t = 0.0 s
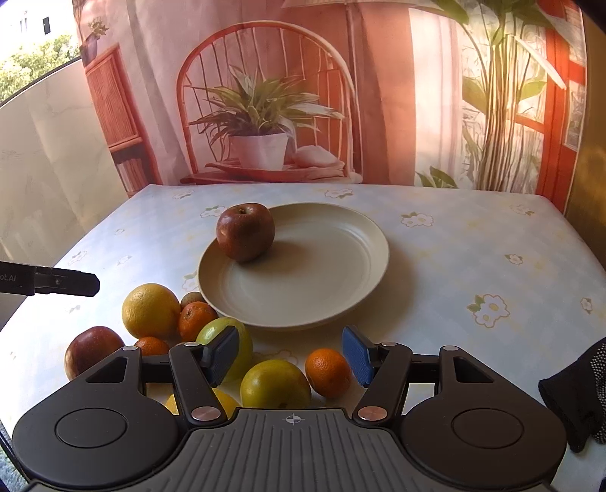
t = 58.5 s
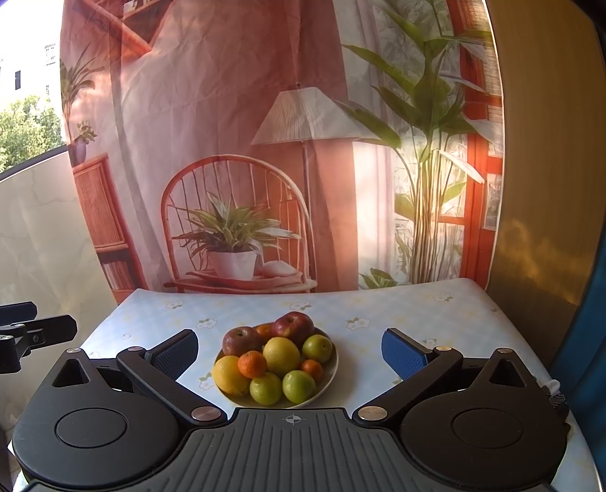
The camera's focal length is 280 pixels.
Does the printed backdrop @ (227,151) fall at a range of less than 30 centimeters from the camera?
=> no
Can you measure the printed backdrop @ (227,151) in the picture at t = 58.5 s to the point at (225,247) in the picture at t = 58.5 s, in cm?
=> 25.1 centimeters
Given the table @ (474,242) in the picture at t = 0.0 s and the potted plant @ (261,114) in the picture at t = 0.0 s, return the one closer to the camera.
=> the table
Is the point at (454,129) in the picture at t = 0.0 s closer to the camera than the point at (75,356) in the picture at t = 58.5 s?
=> no
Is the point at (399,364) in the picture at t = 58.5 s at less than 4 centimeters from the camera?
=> no
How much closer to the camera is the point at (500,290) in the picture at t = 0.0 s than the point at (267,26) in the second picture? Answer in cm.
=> 23.3 centimeters
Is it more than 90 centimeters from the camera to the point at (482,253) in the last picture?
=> no
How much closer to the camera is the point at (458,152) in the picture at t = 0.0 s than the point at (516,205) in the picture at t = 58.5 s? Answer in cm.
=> 7.1 centimeters
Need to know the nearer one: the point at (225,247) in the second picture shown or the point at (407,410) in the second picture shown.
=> the point at (407,410) in the second picture shown
